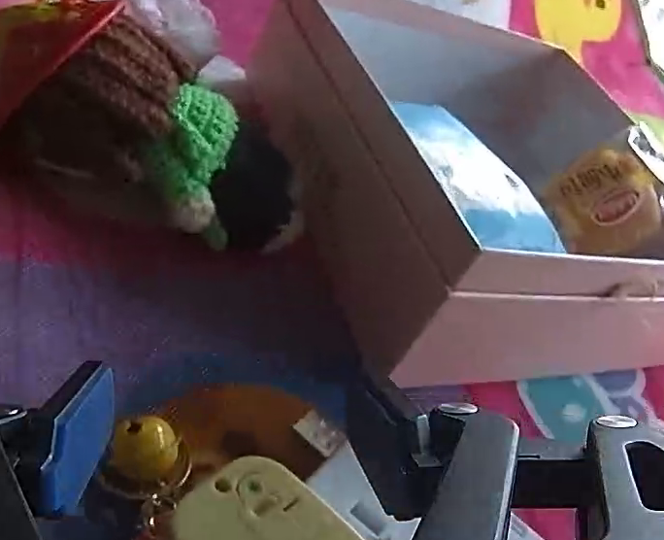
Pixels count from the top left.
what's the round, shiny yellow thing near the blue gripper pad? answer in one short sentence it looks like a yellow bead or little ball on a keychain.
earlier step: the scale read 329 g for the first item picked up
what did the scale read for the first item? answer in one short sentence the scale read 329 g for the first item.
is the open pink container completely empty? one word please no
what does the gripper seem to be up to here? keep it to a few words picking up a small item
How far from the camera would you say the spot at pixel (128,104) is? ~0.228m
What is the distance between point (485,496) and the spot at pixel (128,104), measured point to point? ~0.188m
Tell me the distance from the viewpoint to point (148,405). ~0.214m
